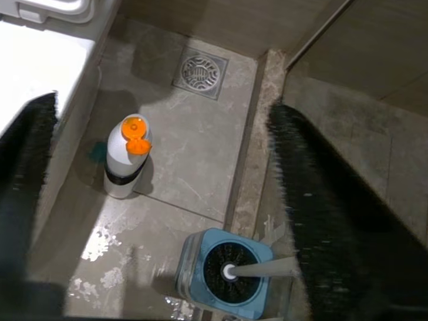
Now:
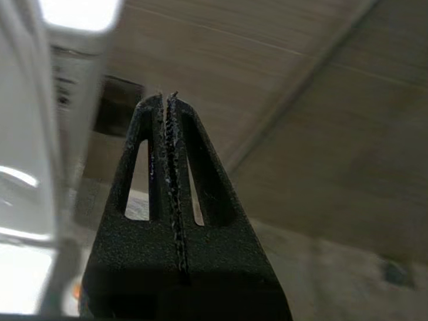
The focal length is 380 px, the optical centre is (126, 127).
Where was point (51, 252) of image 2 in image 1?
[87, 43]
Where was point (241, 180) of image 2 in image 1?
[364, 24]
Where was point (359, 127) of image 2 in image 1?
out of view
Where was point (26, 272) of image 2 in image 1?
[49, 65]
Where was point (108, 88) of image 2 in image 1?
out of view
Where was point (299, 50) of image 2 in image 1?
out of view
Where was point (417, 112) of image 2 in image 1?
out of view
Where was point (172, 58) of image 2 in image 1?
out of view
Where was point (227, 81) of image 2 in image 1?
out of view
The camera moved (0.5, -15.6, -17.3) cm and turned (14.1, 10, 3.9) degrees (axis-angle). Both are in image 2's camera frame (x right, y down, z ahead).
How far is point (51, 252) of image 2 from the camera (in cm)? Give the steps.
In image 1: (87, 43)
Lens distortion: small
Without the rotation = (87, 43) rotated by (-14.1, -10, -3.9) degrees = (17, 142)
Shift in y = 142 - 252 = -110 px
Pixels from centre = 142 - 127 = 15 px
Depth = (focal length * move down - pixels from centre * move ahead) / shift = (380 * (-15.6) - 15 * (-17.3)) / (-110) = (-5928 - (-259.5)) / (-110) = -5668.5 / (-110) = 51.5 cm
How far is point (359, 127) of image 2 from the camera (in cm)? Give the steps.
In image 1: out of view, so can't triangulate
Depth ≈ 67.6 cm
